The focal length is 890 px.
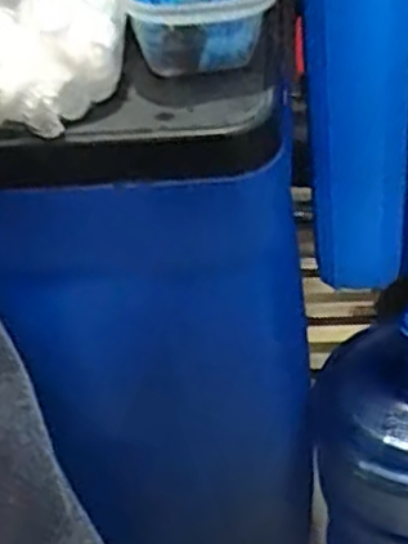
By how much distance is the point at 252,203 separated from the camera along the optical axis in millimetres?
714

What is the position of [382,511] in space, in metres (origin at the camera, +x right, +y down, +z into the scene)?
(0.194, 0.260, 0.953)

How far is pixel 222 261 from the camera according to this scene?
2.383ft

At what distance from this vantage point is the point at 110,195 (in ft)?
2.338

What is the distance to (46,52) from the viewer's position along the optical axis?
664 millimetres

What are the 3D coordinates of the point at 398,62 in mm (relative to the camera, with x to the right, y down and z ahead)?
(183, -197, 828)

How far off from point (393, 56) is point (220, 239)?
0.871 feet

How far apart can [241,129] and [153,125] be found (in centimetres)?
6.7

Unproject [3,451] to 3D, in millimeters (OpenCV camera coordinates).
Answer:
(-44, 40, 205)

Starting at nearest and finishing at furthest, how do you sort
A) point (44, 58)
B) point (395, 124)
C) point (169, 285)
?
point (44, 58), point (169, 285), point (395, 124)

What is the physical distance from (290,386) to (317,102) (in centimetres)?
30.7

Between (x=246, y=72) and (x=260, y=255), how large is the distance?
0.159 meters

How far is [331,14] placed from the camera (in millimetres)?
817

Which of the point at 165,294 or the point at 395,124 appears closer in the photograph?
the point at 165,294

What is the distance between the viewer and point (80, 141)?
668 mm

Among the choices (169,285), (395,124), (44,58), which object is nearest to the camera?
(44,58)

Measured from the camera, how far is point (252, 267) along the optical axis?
767 millimetres

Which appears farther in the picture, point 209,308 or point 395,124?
point 395,124

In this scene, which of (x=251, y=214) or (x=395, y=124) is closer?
(x=251, y=214)

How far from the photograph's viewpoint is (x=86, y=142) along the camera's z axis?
2.189 feet

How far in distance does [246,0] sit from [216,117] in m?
0.092

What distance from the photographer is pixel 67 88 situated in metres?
0.663

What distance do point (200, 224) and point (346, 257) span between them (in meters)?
0.341
